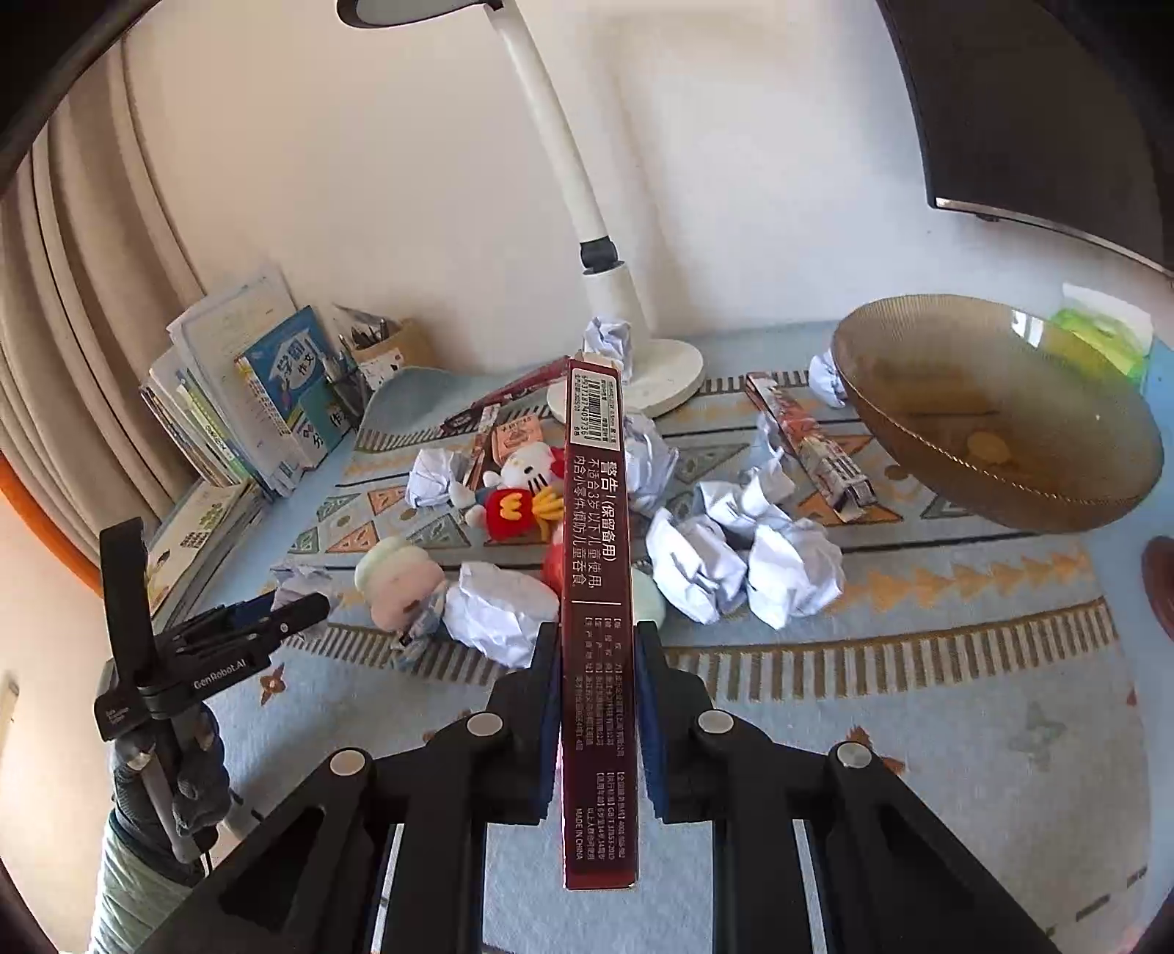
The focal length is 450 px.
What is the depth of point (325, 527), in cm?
43.7
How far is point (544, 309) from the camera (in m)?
0.494
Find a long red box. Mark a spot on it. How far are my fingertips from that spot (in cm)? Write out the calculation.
Where the fingertips would meet: pixel (595, 645), depth: about 12.9 cm
Long red box: pixel (596, 558), depth: about 12.4 cm
Ahead = object depth - fingertip depth = 12.4 - 12.9 = -0.5 cm
Right of the fingertips: about 0.0 cm
Down from the fingertips: about -2.6 cm
Distance = sqrt(ahead^2 + right^2 + down^2) = sqrt((-0.5)^2 + 0.0^2 + (-2.6)^2) = 2.6 cm
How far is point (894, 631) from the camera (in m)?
0.186
